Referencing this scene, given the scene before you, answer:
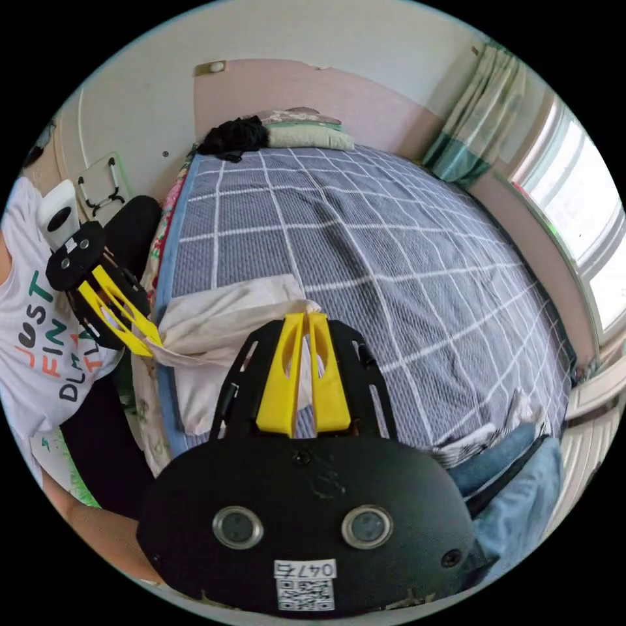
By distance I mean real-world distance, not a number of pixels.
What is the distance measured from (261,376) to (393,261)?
40.7 centimetres

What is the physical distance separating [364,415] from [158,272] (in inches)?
15.55

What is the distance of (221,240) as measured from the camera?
1.050ft

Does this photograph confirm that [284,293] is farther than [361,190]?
No

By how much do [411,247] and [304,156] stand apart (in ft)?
1.916

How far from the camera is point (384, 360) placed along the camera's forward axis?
0.928 feet

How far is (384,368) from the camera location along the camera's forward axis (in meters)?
0.276

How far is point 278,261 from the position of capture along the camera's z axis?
0.324 metres

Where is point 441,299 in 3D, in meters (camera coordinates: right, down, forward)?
(0.302, -0.038, 0.376)

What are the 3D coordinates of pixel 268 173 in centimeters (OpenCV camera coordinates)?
(-14.9, -44.8, 46.4)

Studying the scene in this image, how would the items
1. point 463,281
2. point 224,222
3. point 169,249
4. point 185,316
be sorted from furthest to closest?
point 463,281, point 224,222, point 169,249, point 185,316

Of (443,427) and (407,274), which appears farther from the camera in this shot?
(407,274)

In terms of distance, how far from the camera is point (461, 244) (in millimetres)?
525

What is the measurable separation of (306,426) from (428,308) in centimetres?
33.5

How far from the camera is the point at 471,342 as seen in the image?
0.338m

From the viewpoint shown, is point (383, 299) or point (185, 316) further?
point (383, 299)

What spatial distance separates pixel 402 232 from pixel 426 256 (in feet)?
0.311

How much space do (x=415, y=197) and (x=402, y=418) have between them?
2.631ft

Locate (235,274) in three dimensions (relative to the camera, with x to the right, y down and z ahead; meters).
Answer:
(-0.138, -0.070, 0.293)

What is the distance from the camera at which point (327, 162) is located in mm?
588

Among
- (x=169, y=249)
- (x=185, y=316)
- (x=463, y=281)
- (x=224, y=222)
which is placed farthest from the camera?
(x=463, y=281)

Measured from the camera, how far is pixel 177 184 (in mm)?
392

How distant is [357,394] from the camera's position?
68 mm
